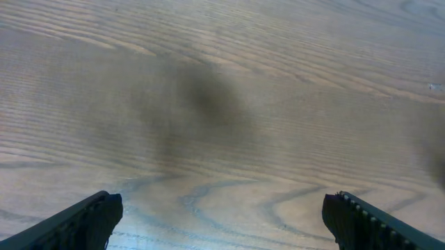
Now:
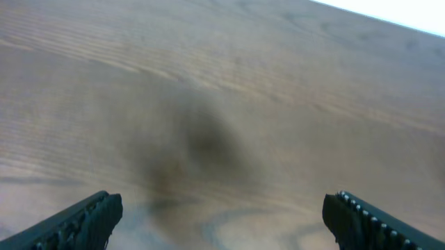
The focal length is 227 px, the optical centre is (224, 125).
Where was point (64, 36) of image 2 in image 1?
[29, 9]
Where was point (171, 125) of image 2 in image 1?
[152, 103]
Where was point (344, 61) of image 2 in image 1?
[331, 26]
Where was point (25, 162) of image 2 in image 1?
[9, 148]
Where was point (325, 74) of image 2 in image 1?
[311, 42]
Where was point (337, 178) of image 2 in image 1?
[315, 148]
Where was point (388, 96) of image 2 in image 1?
[373, 63]
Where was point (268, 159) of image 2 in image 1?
[248, 133]
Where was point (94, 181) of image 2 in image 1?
[80, 162]
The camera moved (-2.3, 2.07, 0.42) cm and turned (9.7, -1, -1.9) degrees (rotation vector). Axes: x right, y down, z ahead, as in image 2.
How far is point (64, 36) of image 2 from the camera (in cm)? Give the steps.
In image 1: (29, 9)
Lens distortion: small
With the camera's turn undone = (29, 9) rotated by (-9.7, 1, 1.9) degrees = (52, 50)
Parallax in y = 50 − 36 = 14 px
Pixels from centre = 50 − 125 = -75 px
Depth = (focal length × move down − pixels from centre × move ahead) ÷ parallax = (227 × 2.07 − (-75) × 0.42) ÷ 14 = (469.89 − (-31.5)) ÷ 14 = 501.39 ÷ 14 = 35.8 cm
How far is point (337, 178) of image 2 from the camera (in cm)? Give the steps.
In image 1: (315, 148)
Lens distortion: small
With the camera's turn undone = (315, 148) rotated by (-9.7, 1, 1.9) degrees = (321, 191)
Parallax in x = 321 − 337 = -16 px
Pixels from centre = 321 − 224 = 97 px
Depth = (focal length × move right − pixels from centre × move ahead) ÷ parallax = (227 × (-2.3) − 97 × 0.42) ÷ (-16) = (-522.1 − 40.74) ÷ (-16) = -562.84 ÷ (-16) = 35.2 cm
